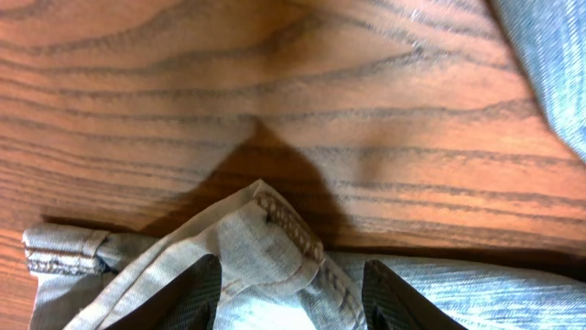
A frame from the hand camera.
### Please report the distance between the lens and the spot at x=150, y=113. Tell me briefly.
I'd estimate 103 mm.

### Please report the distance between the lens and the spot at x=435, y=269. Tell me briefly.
I'd estimate 116 mm.

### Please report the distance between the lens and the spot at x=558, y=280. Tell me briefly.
I'd estimate 107 mm.

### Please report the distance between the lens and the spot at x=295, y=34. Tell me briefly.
I'd estimate 87 mm.

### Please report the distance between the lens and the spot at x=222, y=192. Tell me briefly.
I'd estimate 117 mm.

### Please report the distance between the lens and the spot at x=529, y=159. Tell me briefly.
I'd estimate 101 mm.

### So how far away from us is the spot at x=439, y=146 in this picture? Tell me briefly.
101 mm from the camera.

